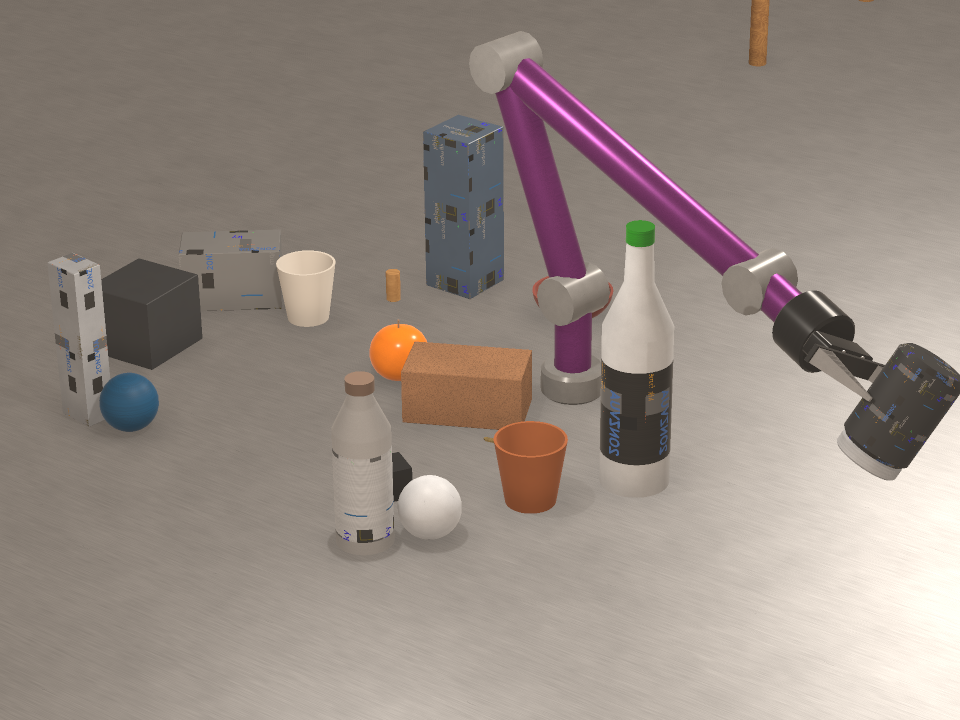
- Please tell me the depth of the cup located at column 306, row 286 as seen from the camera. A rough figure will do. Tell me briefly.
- The range from the camera to the cup located at column 306, row 286 is 2.8 meters.
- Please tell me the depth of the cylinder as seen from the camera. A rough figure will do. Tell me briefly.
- The range from the camera to the cylinder is 2.9 meters.
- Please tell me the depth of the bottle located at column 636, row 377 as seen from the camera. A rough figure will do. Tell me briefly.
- The range from the camera to the bottle located at column 636, row 377 is 2.4 meters.
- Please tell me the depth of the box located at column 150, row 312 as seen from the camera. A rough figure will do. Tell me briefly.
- The range from the camera to the box located at column 150, row 312 is 2.7 meters.
